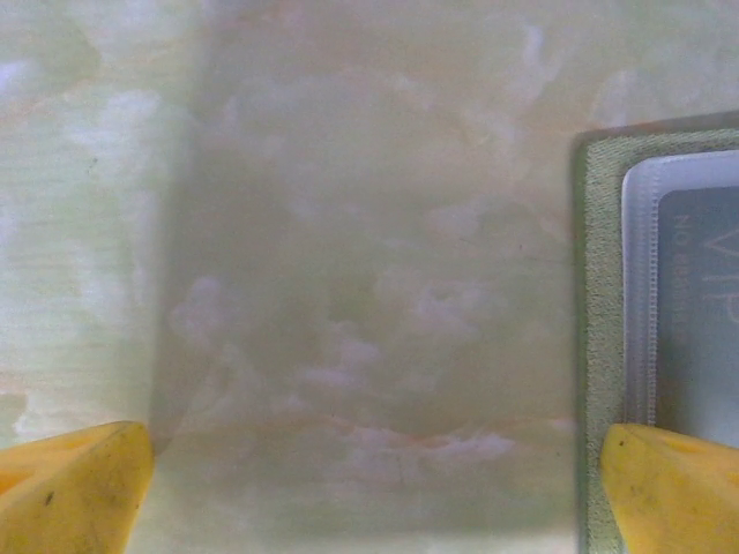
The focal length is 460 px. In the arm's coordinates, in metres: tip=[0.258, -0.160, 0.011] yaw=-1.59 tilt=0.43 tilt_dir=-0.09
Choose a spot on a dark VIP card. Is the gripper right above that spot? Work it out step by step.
Dark VIP card: at (699, 218)
Spot straight below the gripper: (374, 418)
Error right in the picture ≈ 0.064 m
Error up in the picture ≈ 0.042 m
Picture right, in the arm's axes = (cos(yaw), sin(yaw)) = (cos(-1.59), sin(-1.59)) = (-0.019, -1.000)
Picture up, in the arm's axes = (-sin(yaw), cos(yaw)) = (1.000, -0.019)
Move = error right × picture right + error up × picture up = 0.064 × (-0.019, -1.000) + 0.042 × (1.000, -0.019) = (0.041, -0.065) m
Target = tip + move = (0.258, -0.160) + (0.041, -0.065) = (0.299, -0.225) m
Length of the move = √(0.041² + (-0.065)²) = 0.077 m
Lined up (within 0.02 m)? 0.077 ≥ 0.02, so no
